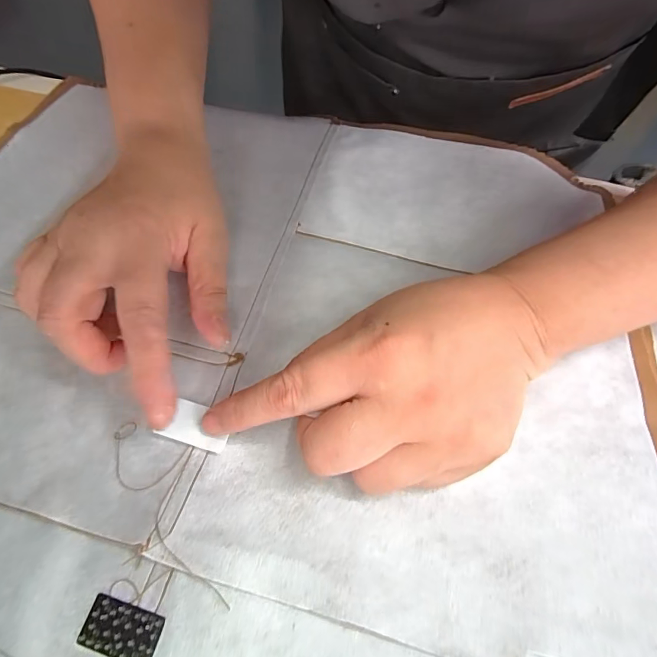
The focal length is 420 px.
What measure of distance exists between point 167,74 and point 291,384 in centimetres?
19.2

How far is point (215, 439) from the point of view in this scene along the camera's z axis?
0.624 feet

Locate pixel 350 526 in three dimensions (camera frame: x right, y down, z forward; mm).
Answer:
(9, 81, 175)

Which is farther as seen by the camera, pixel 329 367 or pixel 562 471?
pixel 562 471

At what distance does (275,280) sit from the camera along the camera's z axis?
23.7cm

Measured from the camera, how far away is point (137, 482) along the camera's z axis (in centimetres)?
18.0

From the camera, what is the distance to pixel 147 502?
17.5cm

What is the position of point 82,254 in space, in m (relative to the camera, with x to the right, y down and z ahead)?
(-0.109, -0.033, 0.182)

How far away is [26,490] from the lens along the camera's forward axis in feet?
0.574

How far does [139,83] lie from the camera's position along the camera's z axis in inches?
8.99

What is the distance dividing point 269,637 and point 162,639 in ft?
0.127

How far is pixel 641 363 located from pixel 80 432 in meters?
0.284

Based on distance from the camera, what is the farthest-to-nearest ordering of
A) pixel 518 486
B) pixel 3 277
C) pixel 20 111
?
pixel 20 111, pixel 3 277, pixel 518 486

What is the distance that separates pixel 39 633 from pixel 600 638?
0.205 metres

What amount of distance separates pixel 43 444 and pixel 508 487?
20.8 cm

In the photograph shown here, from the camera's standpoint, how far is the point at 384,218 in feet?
0.921

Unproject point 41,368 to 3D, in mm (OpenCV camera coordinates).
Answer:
(-142, 20, 204)

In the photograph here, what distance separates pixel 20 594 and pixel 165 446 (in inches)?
2.78

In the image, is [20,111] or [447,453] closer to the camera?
[447,453]

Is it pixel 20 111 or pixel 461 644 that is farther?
pixel 20 111

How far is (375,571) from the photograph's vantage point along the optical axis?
166 millimetres

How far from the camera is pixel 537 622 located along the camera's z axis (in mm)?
162

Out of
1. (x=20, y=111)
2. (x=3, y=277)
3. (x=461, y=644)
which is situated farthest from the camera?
(x=20, y=111)
